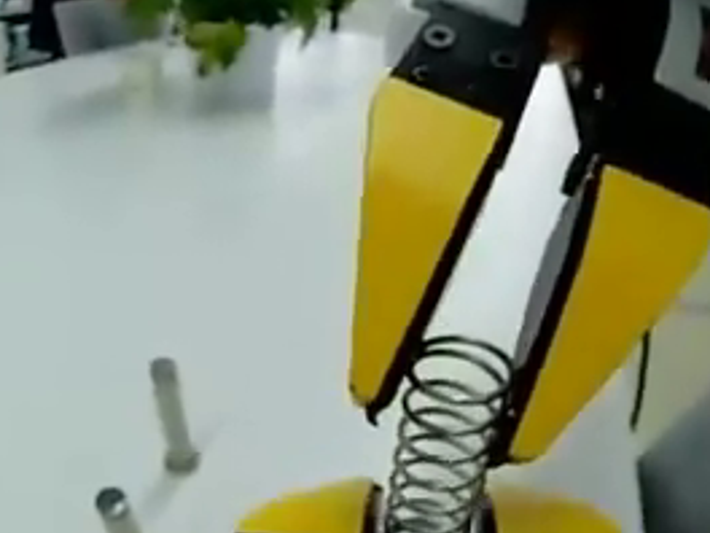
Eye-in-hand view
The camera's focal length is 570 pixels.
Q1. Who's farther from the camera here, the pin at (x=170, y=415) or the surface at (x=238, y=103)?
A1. The surface at (x=238, y=103).

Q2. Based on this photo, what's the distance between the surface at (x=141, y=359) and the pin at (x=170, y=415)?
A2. 9.3 cm.

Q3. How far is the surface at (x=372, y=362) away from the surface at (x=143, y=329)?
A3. 29.2 cm.

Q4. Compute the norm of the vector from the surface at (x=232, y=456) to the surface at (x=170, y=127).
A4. 57.2 cm.

